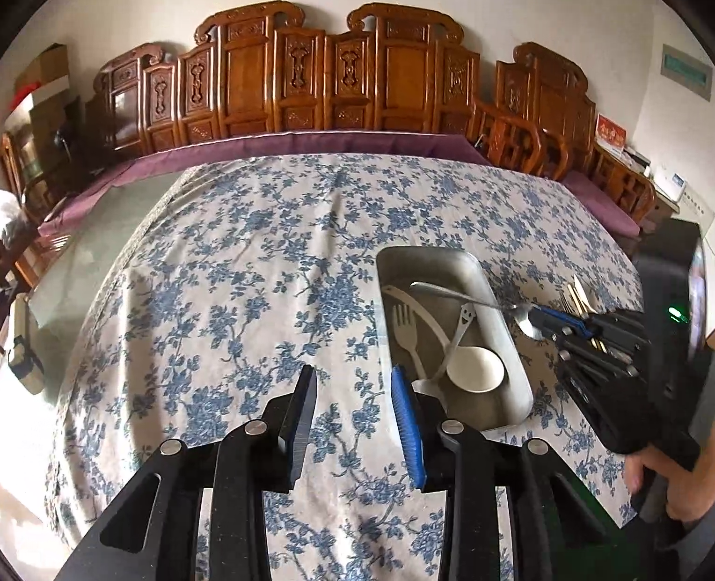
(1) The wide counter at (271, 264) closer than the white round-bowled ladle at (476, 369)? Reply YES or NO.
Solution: NO
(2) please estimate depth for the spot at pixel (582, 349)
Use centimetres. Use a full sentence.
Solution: The spot at pixel (582, 349) lies at roughly 14.2 centimetres from the camera.
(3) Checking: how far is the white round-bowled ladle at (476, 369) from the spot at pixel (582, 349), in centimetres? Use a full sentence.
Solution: The actual distance between the white round-bowled ladle at (476, 369) and the spot at pixel (582, 349) is close to 12.4 centimetres.
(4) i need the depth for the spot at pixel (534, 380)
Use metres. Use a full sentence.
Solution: Measured from the camera, the spot at pixel (534, 380) is 0.270 metres away.
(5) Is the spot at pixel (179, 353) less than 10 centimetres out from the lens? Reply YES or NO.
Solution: NO
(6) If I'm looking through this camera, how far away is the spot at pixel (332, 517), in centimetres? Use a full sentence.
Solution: The estimated depth of the spot at pixel (332, 517) from the camera is 17.9 centimetres.
